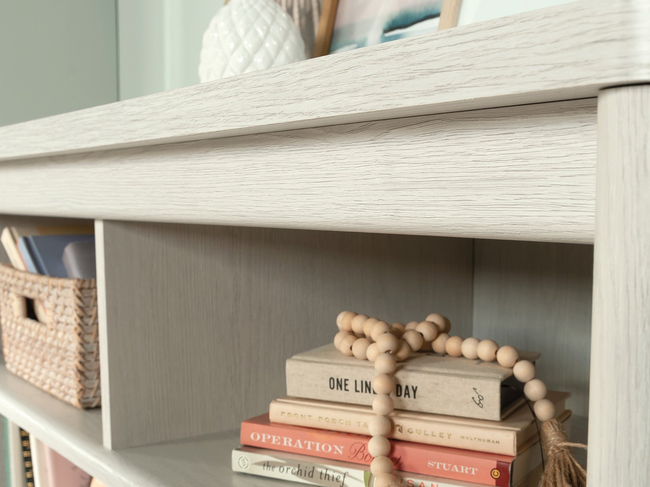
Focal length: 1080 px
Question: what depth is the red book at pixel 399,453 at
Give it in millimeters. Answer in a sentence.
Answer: The distance from the camera to the red book at pixel 399,453 is 760 mm.

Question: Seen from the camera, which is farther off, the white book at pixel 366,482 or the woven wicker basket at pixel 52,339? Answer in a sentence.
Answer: Between the woven wicker basket at pixel 52,339 and the white book at pixel 366,482, the one that lies farther from the camera is the woven wicker basket.

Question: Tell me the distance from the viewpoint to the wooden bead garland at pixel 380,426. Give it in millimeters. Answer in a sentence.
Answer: The depth of the wooden bead garland at pixel 380,426 is 756 mm.

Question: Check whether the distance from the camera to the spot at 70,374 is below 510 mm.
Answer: No.

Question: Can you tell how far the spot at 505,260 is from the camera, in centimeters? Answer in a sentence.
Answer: Seen from the camera, the spot at 505,260 lies at a depth of 105.6 cm.

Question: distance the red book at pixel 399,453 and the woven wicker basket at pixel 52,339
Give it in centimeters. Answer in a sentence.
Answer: The distance from the red book at pixel 399,453 to the woven wicker basket at pixel 52,339 is 42.6 cm.

